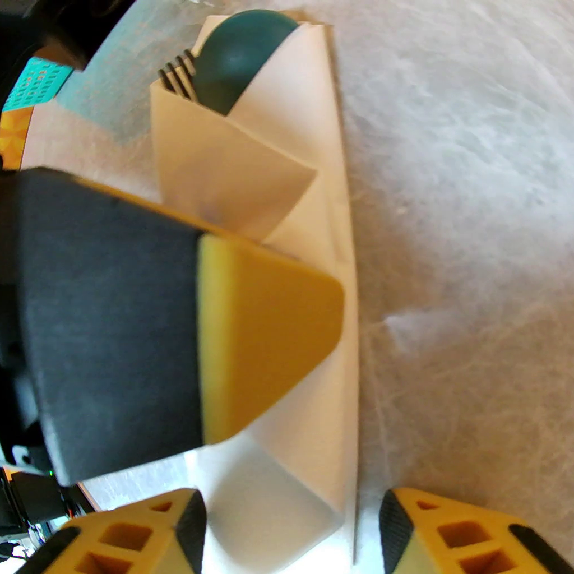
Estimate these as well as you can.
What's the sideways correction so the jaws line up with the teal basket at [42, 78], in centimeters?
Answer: Approximately 23 centimeters left.
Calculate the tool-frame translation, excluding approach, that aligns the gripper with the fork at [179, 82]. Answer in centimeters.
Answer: Move the gripper 4 centimeters left and 10 centimeters up.
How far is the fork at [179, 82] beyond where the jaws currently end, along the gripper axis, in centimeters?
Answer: Approximately 8 centimeters.
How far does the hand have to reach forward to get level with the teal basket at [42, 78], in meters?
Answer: About 0.25 meters, forward only.
